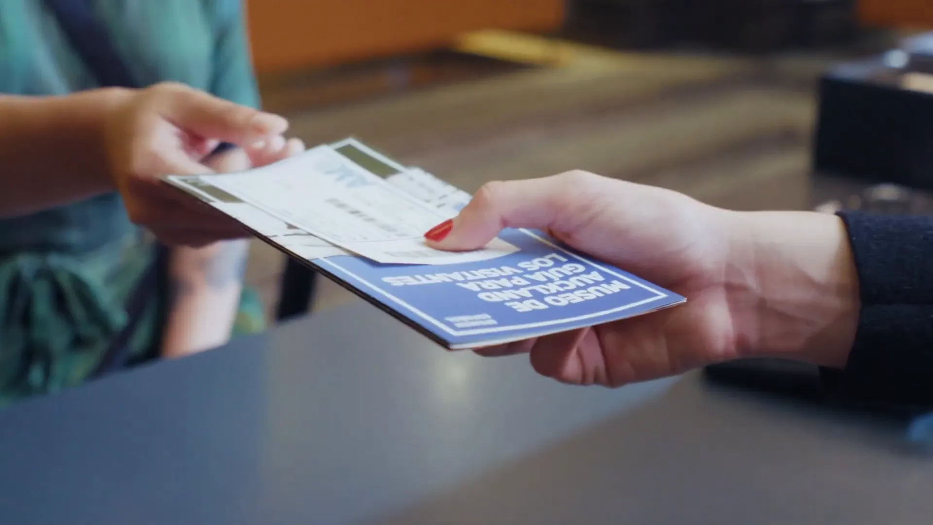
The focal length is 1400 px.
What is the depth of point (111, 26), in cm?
68.6
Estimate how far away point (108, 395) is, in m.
0.563
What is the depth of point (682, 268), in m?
0.560
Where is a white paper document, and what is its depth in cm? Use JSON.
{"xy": [350, 207], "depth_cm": 52.5}
